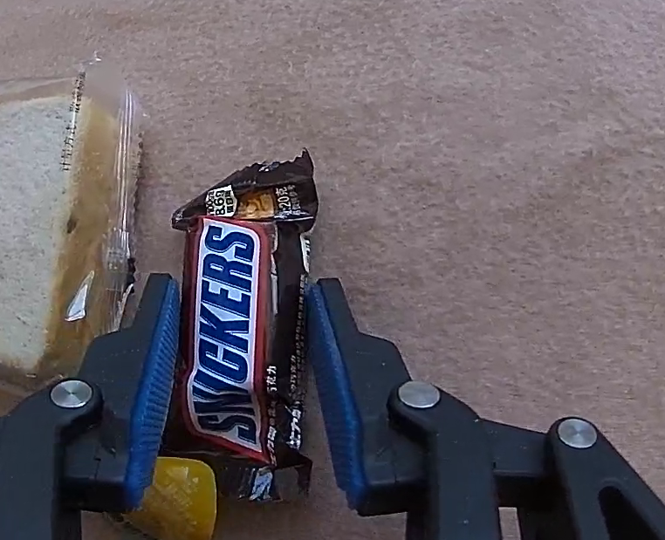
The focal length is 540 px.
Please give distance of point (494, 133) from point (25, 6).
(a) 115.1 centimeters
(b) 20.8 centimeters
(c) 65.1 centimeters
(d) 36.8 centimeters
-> b
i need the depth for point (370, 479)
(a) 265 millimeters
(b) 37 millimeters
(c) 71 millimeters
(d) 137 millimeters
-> c
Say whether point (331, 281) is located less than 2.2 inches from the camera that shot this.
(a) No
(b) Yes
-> a
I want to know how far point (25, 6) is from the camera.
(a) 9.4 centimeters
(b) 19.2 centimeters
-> b
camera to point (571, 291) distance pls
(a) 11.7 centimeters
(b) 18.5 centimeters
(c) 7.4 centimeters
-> a
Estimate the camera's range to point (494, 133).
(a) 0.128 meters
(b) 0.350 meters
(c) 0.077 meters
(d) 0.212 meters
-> a
